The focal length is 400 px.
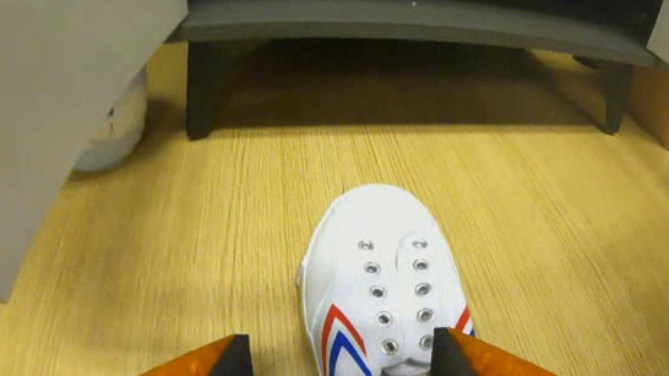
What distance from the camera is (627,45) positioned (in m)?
0.33

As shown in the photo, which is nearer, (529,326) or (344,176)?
(529,326)

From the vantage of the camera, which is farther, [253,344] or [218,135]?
[218,135]

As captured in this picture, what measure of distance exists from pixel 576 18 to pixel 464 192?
30.9 centimetres

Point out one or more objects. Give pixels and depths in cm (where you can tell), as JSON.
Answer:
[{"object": "white shoe", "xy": [382, 333]}, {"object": "shoe cabinet", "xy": [413, 14], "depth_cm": 31.8}]

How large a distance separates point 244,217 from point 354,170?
0.353ft

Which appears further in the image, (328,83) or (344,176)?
(328,83)

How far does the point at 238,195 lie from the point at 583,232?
30.0 cm

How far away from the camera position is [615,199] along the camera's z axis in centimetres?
32.8

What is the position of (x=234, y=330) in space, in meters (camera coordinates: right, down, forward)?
(-0.062, 0.101, 0.225)

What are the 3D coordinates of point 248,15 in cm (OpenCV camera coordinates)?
(-7.4, -16.4, 29.5)

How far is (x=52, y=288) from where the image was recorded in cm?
22.6

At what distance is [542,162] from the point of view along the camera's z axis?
36.5 centimetres

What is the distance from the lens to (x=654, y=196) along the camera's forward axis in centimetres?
33.2

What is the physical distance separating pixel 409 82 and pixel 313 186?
0.24 m

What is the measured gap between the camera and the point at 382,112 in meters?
0.41

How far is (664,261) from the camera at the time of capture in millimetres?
266

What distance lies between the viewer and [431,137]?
0.38m
